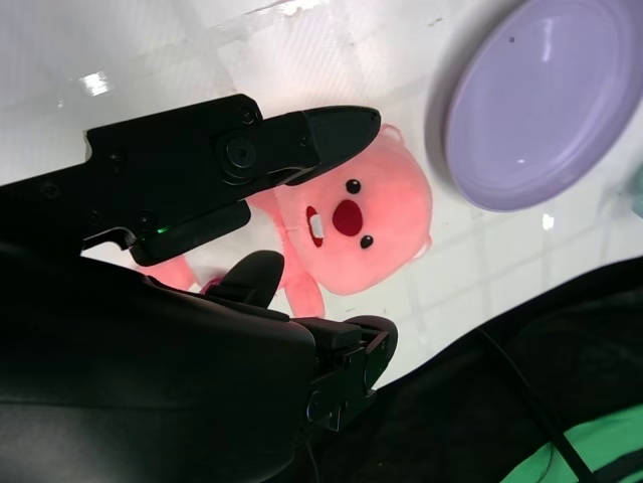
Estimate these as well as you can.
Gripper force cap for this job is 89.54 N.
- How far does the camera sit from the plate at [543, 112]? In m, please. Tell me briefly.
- It's about 0.355m away.
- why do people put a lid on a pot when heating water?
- The lid traps heat and steam, so the water boils faster and uses less energy.
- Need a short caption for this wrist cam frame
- Robot gripper over a pink plush toy
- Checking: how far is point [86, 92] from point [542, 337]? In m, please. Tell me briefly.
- Roughly 0.861m.
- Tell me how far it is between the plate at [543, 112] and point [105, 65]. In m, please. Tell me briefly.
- Close to 0.352m.
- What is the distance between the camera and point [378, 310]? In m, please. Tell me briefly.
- It's 0.459m away.
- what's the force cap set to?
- 89.54 N
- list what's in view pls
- A black robot gripper, a pink plush toy, a light purple plate, and some black and green material at the bottom right.
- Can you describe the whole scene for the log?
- A black robotic gripper reaches in from the left over a pink plush toy lying on a shiny white surface. A light purple plate sits at the upper right. The lower right is dark, with a bright green patch in the corner.
